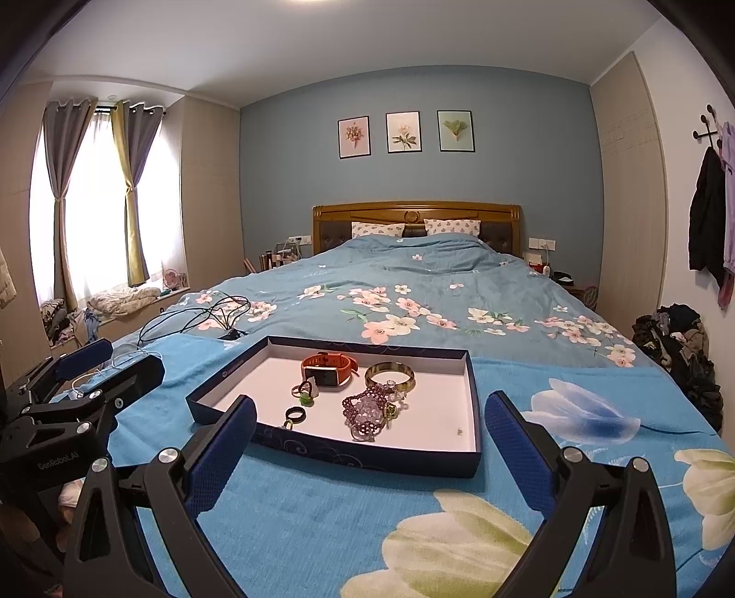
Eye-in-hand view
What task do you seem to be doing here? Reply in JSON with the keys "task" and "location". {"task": "handling or sorting jewellery and accessories in a shallow box", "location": "on a bed"}
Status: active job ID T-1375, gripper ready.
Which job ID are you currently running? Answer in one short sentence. I am running job T-1375.
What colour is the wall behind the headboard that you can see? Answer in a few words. Muted greyish blue
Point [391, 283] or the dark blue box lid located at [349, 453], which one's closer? dark blue box lid located at [349, 453]
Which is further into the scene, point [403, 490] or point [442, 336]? point [442, 336]
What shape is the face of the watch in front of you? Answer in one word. Rectangular
